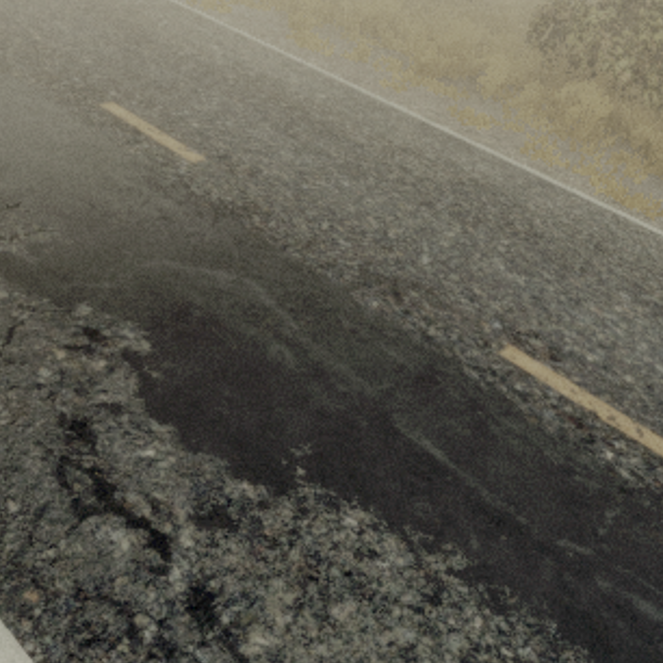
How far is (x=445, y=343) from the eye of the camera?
16.7ft

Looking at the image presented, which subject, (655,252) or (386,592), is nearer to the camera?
(386,592)

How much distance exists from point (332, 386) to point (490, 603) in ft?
5.44

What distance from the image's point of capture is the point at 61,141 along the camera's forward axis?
6549 millimetres

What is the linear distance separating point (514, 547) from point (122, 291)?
10.3 feet

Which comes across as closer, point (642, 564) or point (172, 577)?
point (172, 577)

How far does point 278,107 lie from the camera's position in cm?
824

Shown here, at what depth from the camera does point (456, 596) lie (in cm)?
350

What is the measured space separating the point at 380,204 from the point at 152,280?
2509mm

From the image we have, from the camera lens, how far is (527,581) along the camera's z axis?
3623 millimetres

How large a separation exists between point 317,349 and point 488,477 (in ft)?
4.73

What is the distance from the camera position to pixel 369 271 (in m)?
5.67

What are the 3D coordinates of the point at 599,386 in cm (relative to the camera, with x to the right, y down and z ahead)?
(196, 40, 499)

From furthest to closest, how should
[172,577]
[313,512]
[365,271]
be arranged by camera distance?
[365,271], [313,512], [172,577]

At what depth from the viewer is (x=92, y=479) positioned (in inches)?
148

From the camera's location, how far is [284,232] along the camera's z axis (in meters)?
5.93

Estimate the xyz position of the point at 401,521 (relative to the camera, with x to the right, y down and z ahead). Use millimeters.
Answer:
(394, 1040, 3809)

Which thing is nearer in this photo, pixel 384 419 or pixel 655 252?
pixel 384 419

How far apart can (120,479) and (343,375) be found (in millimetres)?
1571

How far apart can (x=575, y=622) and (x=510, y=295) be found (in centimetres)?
291

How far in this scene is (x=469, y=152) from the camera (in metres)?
8.36

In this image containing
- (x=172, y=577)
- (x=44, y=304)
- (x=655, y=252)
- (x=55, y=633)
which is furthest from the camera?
(x=655, y=252)

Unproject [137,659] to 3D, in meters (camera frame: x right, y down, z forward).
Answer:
(-0.84, 1.44, 3.09)
